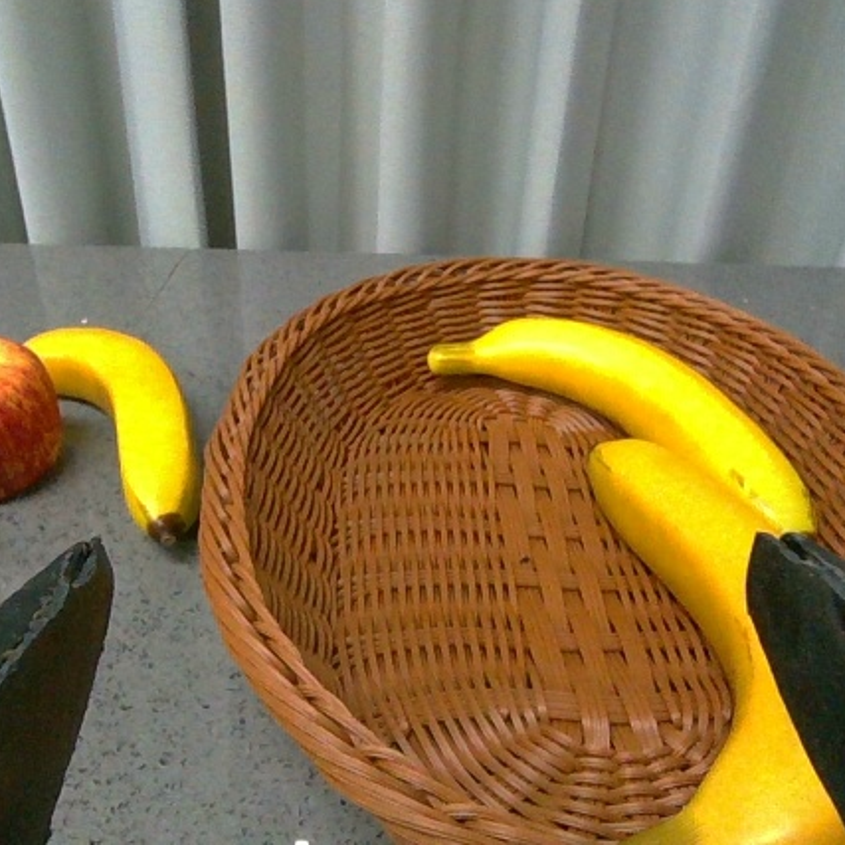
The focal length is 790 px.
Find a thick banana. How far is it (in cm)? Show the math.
Pixel: (602, 369)
Edge pixels: (486, 332), (794, 471)
Size in pixels = √((794 − 486)² + (471 − 332)²) = 338 px
Physical size ≈ 15.6 cm
Distance = focal length × physical size ÷ size in pixels = 790 × 15.6 ÷ 338 = 36.5 cm
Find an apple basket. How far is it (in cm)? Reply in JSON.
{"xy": [434, 608], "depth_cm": 28.5}
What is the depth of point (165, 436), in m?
0.337
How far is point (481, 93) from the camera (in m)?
0.613
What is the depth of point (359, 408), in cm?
38.7
